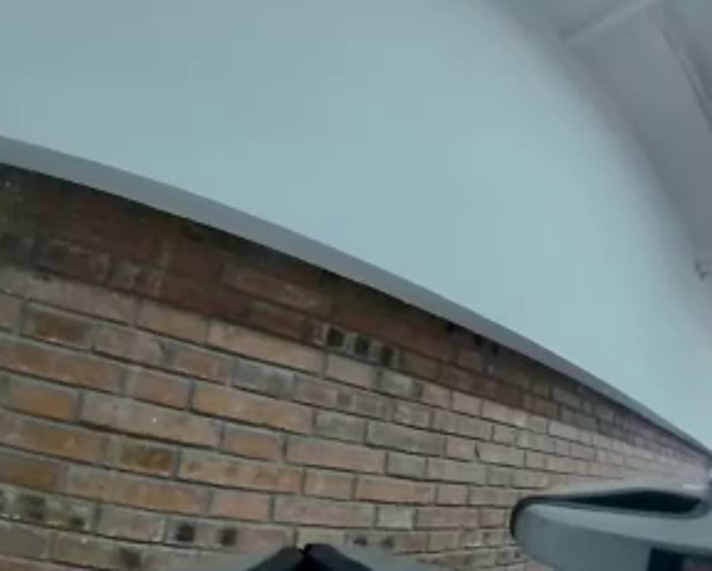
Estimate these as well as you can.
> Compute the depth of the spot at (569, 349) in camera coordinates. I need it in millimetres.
1041 millimetres.
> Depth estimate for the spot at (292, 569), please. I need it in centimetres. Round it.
8 centimetres.
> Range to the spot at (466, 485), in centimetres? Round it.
87 centimetres.
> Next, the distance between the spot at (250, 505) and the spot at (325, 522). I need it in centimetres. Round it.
17 centimetres.
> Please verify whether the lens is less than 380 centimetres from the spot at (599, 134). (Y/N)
Y.
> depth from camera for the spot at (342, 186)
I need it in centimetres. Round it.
67 centimetres.
